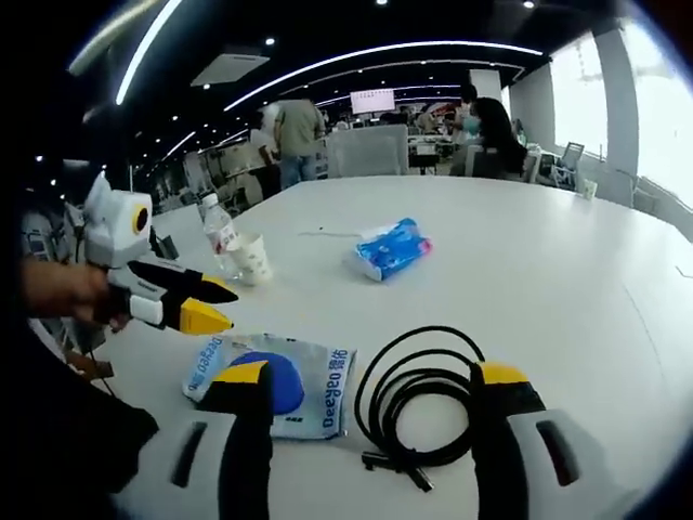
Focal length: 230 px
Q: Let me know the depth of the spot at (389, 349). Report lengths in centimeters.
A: approximately 25.5 centimeters
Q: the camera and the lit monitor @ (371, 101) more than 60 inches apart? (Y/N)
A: Y
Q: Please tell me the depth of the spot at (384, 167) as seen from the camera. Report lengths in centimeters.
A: approximately 117.4 centimeters
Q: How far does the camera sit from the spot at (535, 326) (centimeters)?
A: approximately 23.7 centimeters
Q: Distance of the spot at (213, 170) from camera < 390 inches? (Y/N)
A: Y
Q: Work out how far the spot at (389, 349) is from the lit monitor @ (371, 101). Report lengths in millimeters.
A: approximately 3890 millimeters
